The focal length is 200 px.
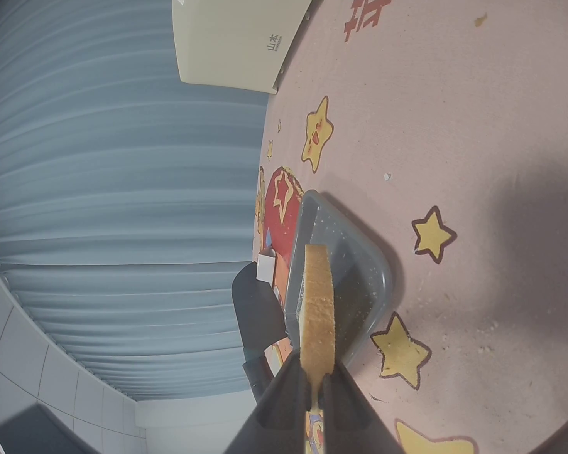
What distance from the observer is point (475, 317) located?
0.138 feet

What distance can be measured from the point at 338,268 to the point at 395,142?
80 millimetres

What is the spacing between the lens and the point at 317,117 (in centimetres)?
16.0

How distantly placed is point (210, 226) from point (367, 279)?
1054 millimetres

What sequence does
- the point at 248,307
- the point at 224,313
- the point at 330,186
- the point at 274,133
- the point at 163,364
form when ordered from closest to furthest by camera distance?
the point at 330,186 → the point at 248,307 → the point at 274,133 → the point at 224,313 → the point at 163,364

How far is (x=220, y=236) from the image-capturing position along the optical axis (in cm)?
109.9

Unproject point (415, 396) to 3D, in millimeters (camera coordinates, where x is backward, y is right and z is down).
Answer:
(-57, 56, 75)

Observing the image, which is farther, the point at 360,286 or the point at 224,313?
the point at 224,313

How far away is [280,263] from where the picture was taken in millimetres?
278

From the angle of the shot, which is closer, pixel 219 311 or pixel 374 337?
pixel 374 337

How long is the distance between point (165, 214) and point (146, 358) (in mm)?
1732

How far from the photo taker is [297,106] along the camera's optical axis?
0.210m

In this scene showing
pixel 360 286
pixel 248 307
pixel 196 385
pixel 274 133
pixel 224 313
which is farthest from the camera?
pixel 196 385

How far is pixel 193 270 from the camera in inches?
45.92

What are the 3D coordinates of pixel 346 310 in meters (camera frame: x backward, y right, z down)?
(-0.110, 0.037, 0.050)

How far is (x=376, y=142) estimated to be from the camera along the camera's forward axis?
0.302ft

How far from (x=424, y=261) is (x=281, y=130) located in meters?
0.262

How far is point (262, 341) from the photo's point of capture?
224 mm

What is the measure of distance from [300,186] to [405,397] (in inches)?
7.33

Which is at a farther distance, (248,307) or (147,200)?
(147,200)

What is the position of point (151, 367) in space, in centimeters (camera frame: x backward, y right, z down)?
(-170.5, -152.4, 147.1)

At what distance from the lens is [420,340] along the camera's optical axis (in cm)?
6.1

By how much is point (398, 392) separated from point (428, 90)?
138 mm
